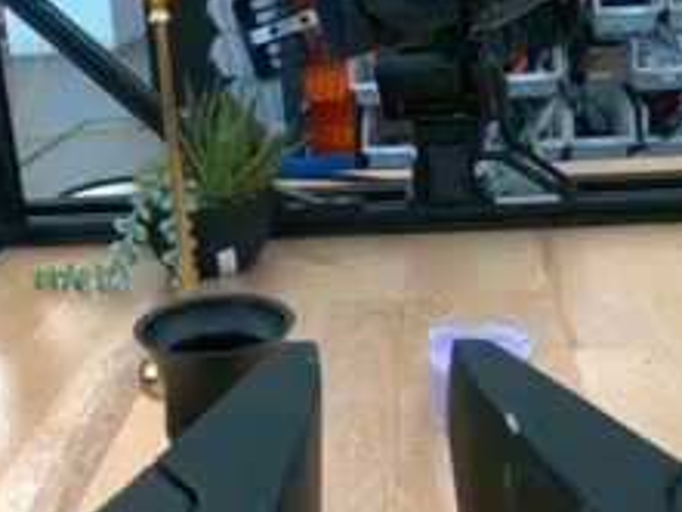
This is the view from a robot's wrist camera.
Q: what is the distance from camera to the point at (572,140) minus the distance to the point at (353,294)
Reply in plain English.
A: About 1.607 m further away.
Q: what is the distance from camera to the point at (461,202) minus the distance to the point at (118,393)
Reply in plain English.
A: About 0.208 m further away.
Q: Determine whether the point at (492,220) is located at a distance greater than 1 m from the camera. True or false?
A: false
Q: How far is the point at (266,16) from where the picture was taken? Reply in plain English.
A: 0.604 m or so.
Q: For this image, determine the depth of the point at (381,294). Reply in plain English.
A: Depth: 0.649 m.
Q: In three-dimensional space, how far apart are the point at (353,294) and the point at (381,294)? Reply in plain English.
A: That's roughly 0.018 m.
